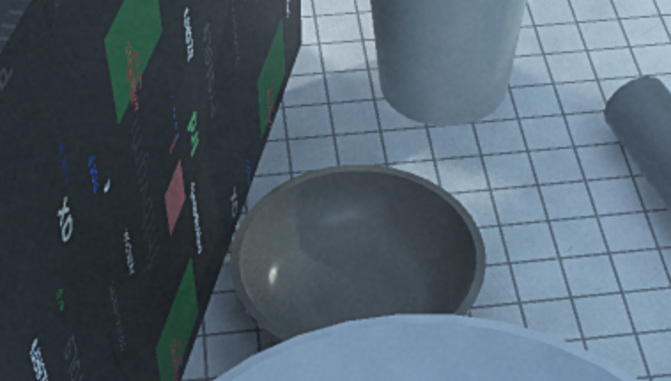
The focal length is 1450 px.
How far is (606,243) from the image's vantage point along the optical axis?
1.609ft

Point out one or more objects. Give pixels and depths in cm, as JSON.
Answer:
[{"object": "bowl", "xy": [354, 250], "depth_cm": 48.5}]

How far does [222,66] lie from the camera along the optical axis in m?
0.446

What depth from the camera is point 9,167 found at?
29.0cm

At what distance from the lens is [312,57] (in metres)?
0.559
